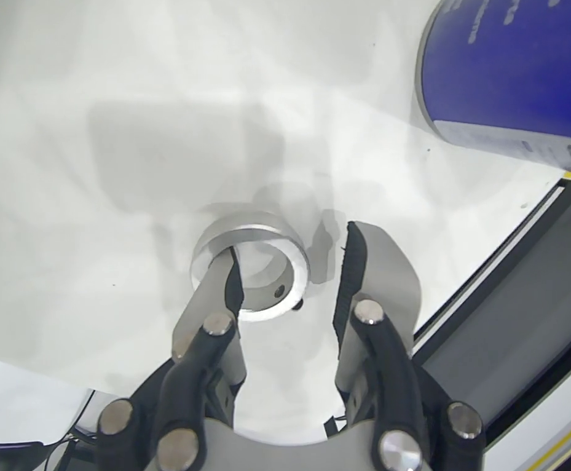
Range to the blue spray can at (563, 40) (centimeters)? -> 5.8 cm
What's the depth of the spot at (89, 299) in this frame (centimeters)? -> 13.6 cm
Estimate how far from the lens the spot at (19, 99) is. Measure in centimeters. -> 10.2 cm
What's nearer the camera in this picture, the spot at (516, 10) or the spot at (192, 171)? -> The spot at (516, 10)
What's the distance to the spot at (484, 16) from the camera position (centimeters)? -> 8.1 cm
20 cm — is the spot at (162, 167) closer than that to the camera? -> Yep
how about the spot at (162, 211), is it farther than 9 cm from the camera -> Yep
